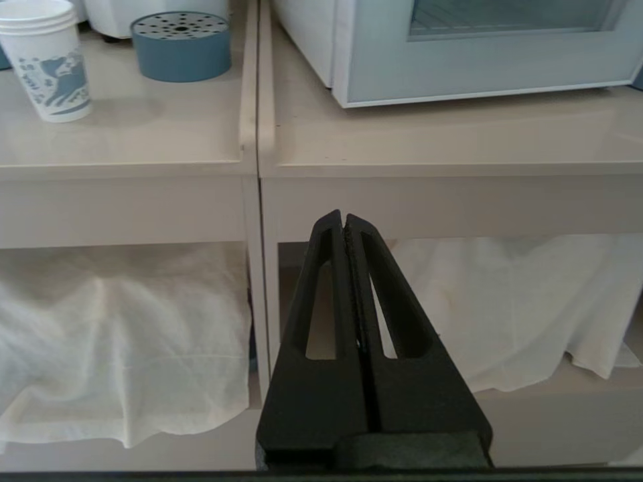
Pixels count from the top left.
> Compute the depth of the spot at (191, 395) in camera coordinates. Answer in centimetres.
71.3 cm.
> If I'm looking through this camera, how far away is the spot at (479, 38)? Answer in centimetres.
46.4 cm.
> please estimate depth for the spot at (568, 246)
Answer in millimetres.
666 mm.
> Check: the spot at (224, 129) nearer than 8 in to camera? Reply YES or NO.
NO.
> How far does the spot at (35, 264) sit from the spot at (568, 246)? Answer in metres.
0.816 m.
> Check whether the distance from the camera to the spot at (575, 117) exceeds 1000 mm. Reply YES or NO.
NO.
